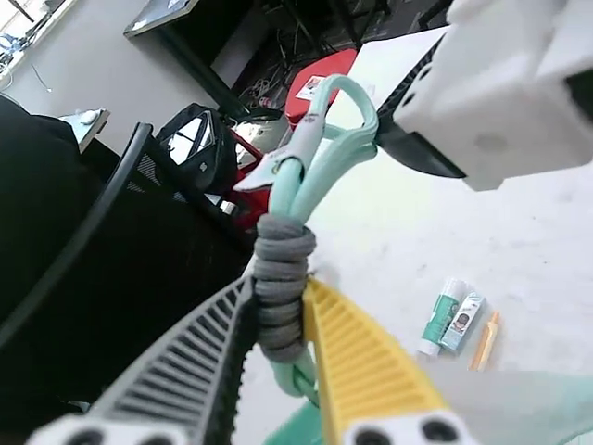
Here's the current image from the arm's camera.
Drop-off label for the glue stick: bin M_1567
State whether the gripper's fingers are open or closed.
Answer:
The fingers are closed.
Would you say the small flat printed packet @ (460, 322) lies more than 20 centimeters from where the camera is?
Answer:
yes
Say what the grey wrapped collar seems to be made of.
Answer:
It seems to be made of grey cord wound round in coils.
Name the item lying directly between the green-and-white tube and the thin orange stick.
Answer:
A small light-coloured printed packet lies between them.
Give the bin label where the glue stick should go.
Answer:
M_1567
